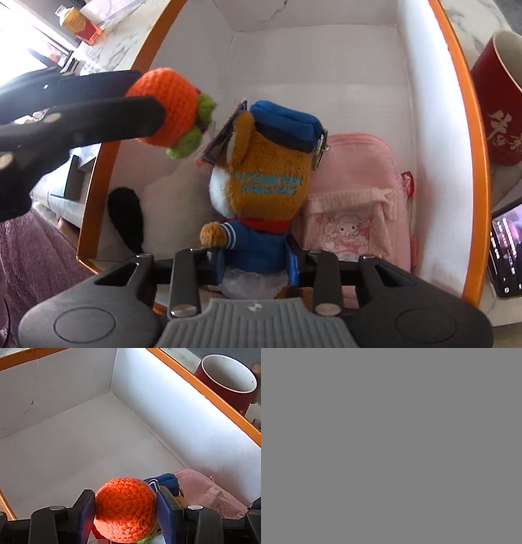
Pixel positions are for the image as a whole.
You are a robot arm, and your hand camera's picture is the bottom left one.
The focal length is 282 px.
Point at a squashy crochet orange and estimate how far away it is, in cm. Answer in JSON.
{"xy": [125, 509], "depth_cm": 13.9}
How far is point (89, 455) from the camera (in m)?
0.33
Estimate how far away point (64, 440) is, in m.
0.34
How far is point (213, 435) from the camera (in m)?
0.29
